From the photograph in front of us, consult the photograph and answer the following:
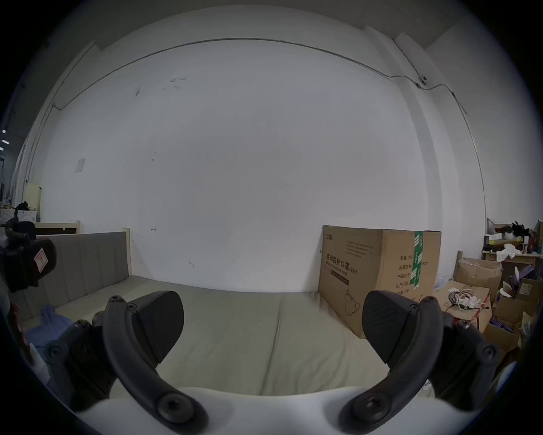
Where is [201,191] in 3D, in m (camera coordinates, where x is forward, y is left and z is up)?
(1.054, 0.495, 0.184)

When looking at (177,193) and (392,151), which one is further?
(392,151)

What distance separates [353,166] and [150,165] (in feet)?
5.41

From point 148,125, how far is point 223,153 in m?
0.85

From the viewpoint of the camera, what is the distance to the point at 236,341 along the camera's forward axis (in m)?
0.52

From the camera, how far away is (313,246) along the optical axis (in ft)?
3.71

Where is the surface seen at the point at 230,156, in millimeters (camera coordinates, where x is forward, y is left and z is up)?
(1078, 298, 440)

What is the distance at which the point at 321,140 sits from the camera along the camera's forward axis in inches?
44.91

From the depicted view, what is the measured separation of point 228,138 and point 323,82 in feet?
3.60

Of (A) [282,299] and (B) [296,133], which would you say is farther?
(B) [296,133]

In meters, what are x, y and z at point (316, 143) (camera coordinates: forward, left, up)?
(1.137, -0.352, 0.581)

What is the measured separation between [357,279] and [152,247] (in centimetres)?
136.6

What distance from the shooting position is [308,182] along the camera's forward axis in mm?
1130

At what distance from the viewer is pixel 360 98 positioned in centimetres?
117.0

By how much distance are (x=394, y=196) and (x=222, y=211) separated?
1492 mm

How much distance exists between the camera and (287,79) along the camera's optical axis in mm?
1121

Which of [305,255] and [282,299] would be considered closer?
[282,299]

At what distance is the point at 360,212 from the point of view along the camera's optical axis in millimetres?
1167

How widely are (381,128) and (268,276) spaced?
171.5 cm

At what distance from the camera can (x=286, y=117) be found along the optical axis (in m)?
1.12

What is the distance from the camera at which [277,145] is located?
1.11m
